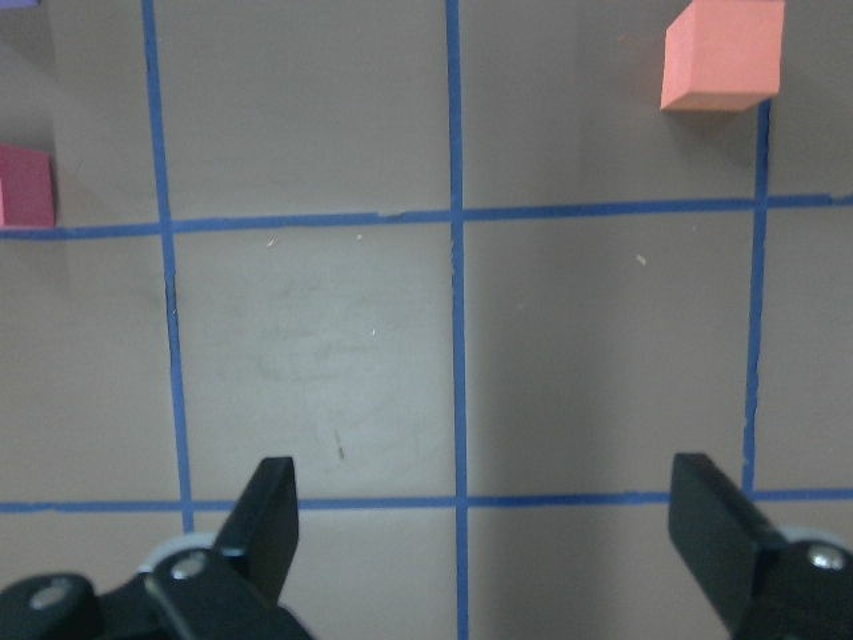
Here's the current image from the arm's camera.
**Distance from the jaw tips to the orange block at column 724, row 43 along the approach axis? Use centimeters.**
30.5 cm

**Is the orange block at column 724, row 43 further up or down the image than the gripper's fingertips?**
up

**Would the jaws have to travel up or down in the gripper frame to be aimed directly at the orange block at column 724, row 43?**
up

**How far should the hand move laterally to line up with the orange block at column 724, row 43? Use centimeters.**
right 17.6 cm

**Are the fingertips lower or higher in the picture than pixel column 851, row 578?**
higher

